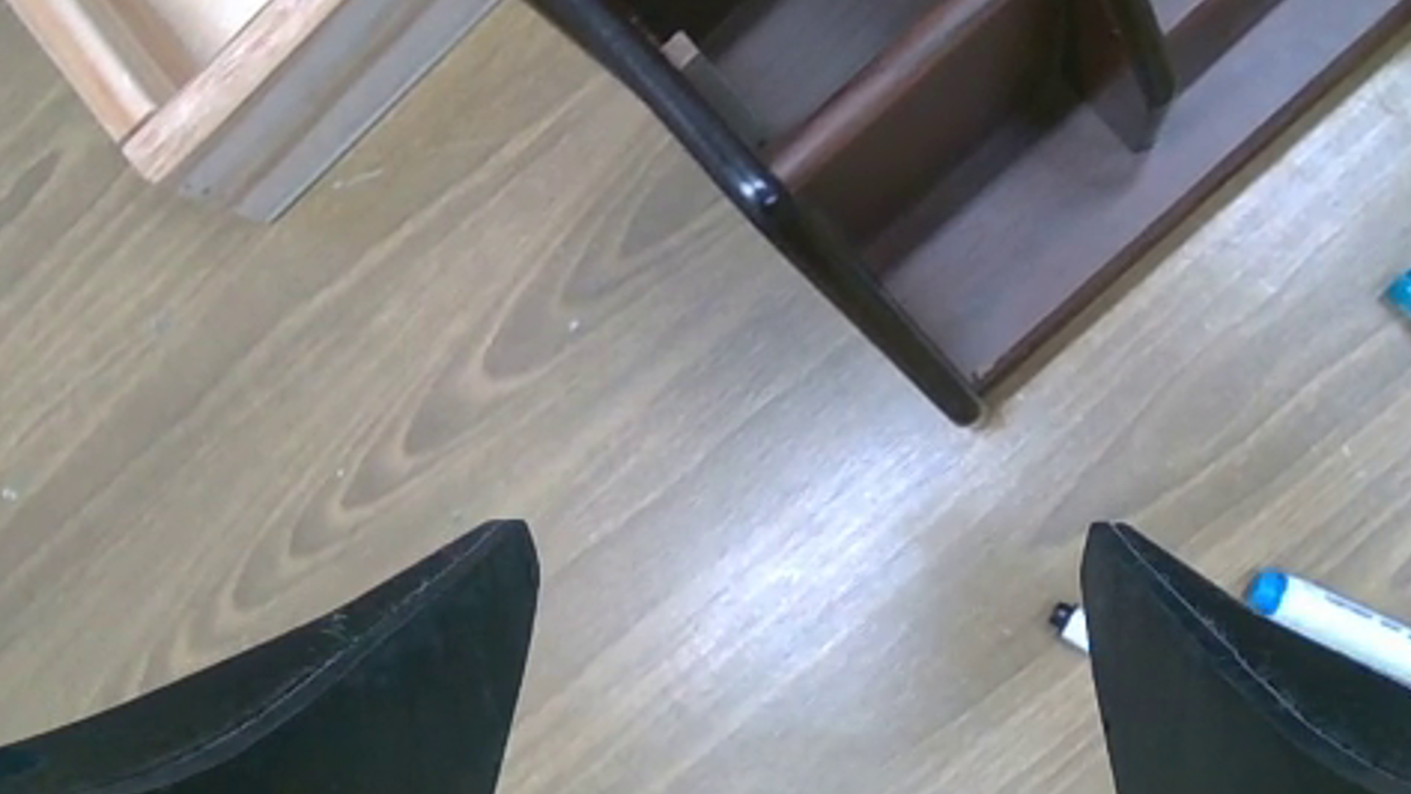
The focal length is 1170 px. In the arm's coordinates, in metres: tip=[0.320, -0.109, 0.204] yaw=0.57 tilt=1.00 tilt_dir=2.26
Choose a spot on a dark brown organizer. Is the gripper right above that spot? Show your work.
Dark brown organizer: at (994, 1)
Going straight down, the gripper lands at: (953, 545)
Error right in the picture ~ 0.021 m
Error up in the picture ~ 0.098 m
Picture right, in the arm's axes = (cos(yaw), sin(yaw)) = (cos(0.57), sin(0.57)) = (0.842, 0.540)
Picture up, in the arm's axes = (-sin(yaw), cos(yaw)) = (-0.540, 0.842)
Move = error right * picture right + error up * picture up = 0.021 * (0.842, 0.540) + 0.098 * (-0.540, 0.842) = (-0.035, 0.094) m
New position = tip + move = (0.320, -0.109) + (-0.035, 0.094) = (0.285, -0.015) m
Length of the move = sqrt((-0.035)**2 + 0.094**2) = 0.100 m
Lined up (within 0.02 m)? 0.100 >= 0.02, so no
